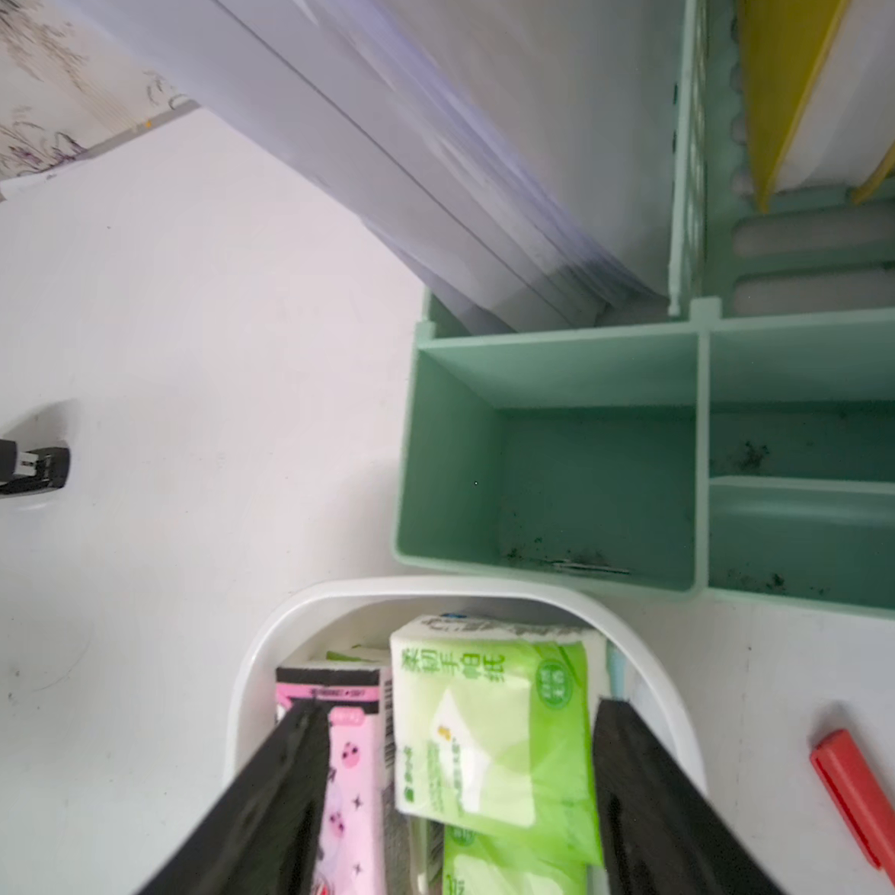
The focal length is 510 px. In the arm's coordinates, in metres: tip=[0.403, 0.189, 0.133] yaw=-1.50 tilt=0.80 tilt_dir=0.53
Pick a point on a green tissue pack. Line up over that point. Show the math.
Green tissue pack: pixel (496, 734)
Where the gripper would land: (536, 674)
Error right in the picture ≈ -0.013 m
Error up in the picture ≈ -0.017 m
Picture right, in the arm's axes = (cos(yaw), sin(yaw)) = (cos(-1.50), sin(-1.50)) = (0.071, -0.997)
Picture up, in the arm's axes = (-sin(yaw), cos(yaw)) = (0.997, 0.071)
Move = error right * picture right + error up * picture up = -0.013 * (0.071, -0.997) + (-0.017) * (0.997, 0.071) = (-0.018, 0.012) m
Target = tip + move = (0.403, 0.189) + (-0.018, 0.012) = (0.385, 0.201) m
Distance to move = sqrt((-0.018)^2 + 0.012^2) = 0.022 m
Lined up to begin with (within 0.02 m)? 0.022 >= 0.02, so no
